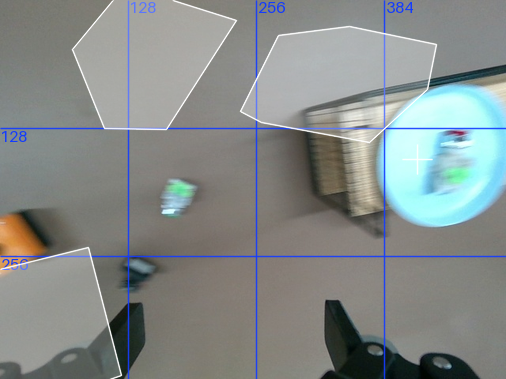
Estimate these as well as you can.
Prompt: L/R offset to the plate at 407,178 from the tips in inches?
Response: 8 inches right

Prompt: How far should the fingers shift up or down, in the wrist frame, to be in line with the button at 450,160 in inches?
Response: 3 inches up

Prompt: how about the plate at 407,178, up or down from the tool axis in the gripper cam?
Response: Up

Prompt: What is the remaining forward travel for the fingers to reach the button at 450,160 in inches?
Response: 10 inches

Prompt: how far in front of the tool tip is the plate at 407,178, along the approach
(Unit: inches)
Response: 10 inches

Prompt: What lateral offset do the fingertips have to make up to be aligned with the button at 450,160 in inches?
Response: 10 inches right

